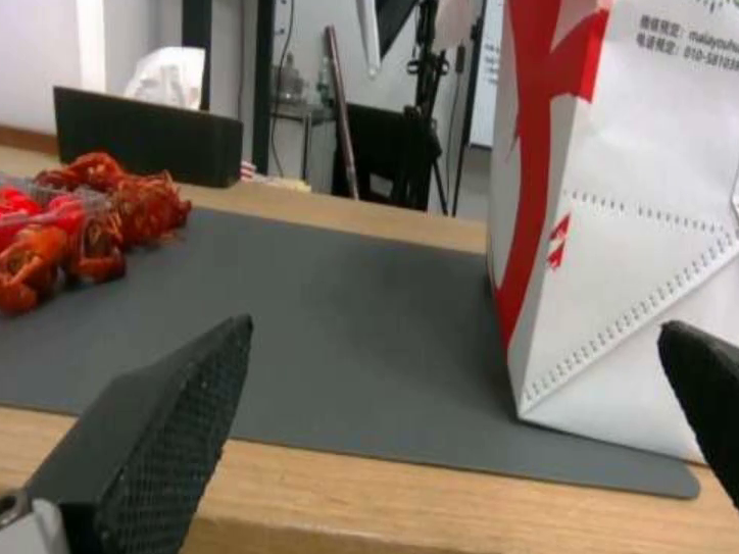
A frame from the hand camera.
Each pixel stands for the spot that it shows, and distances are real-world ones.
Quick check: how far is the point at <365, 263> from the point at <181, 81>? -> 44 cm
If I'm looking through this camera, how far away is the point at <181, 81>? -> 77 cm
What distance separates the point at <52, 179> from the camera? -> 53 cm
How far does the camera sit from the point at <425, 484>? -> 20 cm
What is the distance between the camera and the point at <546, 323>? -> 24 cm
